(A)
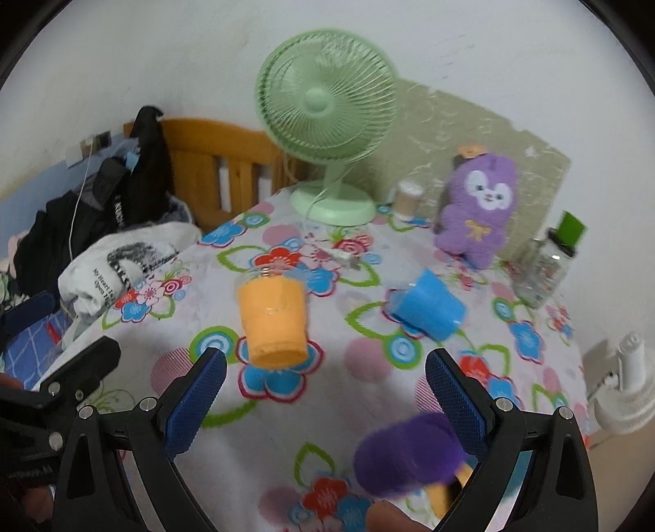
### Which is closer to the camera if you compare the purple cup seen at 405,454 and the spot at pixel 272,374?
The purple cup seen at 405,454.

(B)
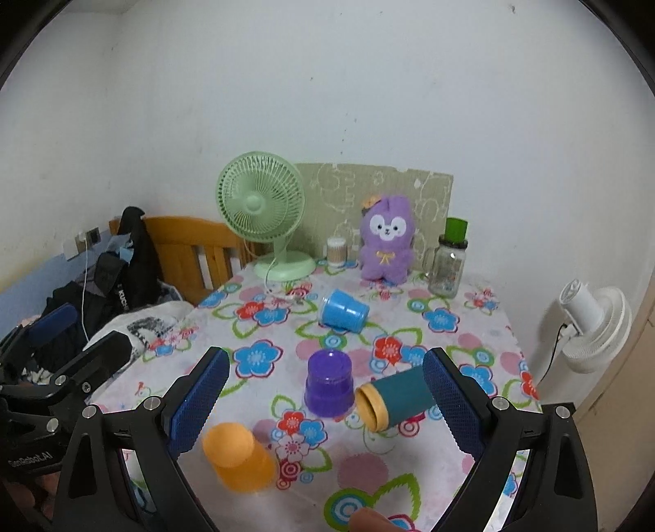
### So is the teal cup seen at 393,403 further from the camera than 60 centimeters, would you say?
No.

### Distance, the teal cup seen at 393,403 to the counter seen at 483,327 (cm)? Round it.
32 centimeters.

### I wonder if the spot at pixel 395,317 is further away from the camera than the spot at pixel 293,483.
Yes.

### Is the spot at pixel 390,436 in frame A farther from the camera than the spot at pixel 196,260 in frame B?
No.

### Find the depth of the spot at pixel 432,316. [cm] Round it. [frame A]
26 centimeters.

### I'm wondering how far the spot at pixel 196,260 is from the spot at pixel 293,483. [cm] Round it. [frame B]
89 centimeters.

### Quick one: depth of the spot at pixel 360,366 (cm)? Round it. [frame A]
25 centimeters.

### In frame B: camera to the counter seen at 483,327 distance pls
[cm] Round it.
45 centimeters.

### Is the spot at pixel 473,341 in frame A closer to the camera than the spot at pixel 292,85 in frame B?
Yes.

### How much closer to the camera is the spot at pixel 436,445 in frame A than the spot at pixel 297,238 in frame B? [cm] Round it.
65 centimeters.

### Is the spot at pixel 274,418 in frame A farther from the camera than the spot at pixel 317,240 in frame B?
No.

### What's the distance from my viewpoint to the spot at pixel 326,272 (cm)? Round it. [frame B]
69 centimeters.

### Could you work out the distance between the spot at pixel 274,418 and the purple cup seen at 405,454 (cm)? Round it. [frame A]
12 centimeters.

